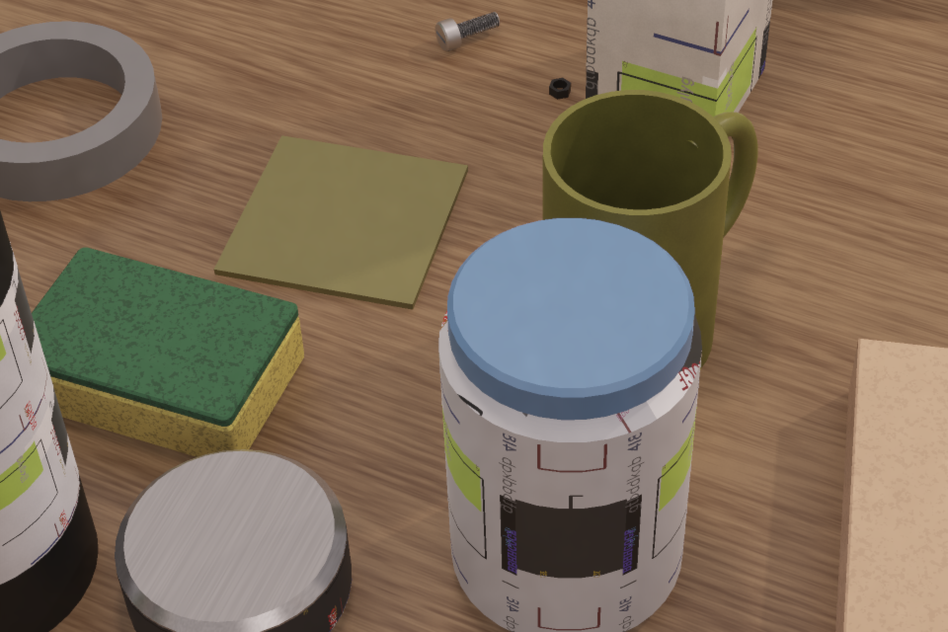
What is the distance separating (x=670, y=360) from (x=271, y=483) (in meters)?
0.179

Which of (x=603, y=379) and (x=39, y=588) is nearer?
(x=603, y=379)

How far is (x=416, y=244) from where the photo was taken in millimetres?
813

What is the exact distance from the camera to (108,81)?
0.898 m

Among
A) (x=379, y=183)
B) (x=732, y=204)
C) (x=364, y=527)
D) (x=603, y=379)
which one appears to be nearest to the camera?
(x=603, y=379)

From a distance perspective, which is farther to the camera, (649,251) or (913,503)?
(913,503)

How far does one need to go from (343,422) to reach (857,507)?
211 mm

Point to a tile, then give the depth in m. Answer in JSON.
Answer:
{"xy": [344, 222], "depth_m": 0.824}

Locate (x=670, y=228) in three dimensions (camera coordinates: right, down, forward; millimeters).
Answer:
(73, -33, 685)

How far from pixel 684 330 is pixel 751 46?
0.306m

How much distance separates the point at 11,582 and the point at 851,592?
0.979 feet

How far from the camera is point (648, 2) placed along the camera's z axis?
31.76 inches

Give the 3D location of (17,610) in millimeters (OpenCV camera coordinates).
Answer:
(-166, 107, 663)

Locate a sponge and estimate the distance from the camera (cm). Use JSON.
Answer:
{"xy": [165, 353], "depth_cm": 73.4}

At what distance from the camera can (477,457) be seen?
60.8cm

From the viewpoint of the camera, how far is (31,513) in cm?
63.9

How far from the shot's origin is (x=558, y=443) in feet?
1.909

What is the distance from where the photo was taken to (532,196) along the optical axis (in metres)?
0.838

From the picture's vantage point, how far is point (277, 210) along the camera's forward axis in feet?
2.725
